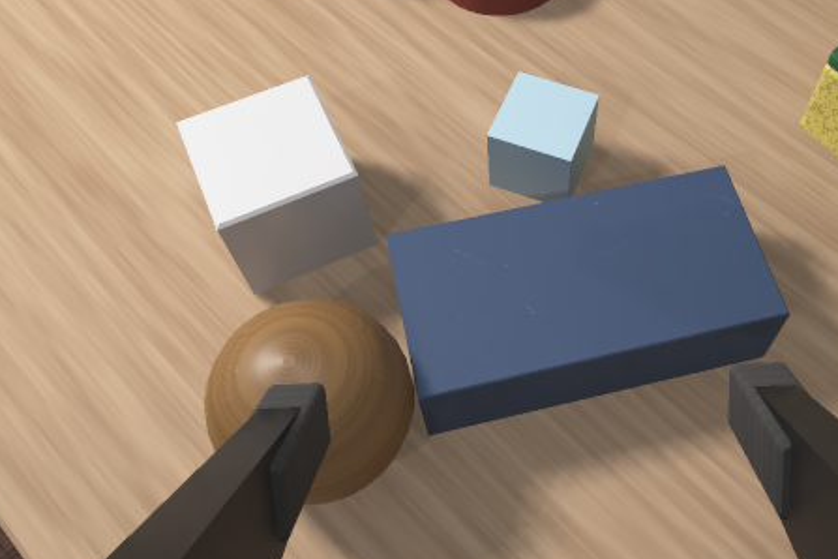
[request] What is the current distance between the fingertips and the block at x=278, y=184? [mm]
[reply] 150 mm
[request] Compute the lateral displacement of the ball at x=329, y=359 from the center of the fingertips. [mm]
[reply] 49 mm to the left
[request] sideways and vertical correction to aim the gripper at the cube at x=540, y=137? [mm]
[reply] 7 mm to the right / 22 mm up
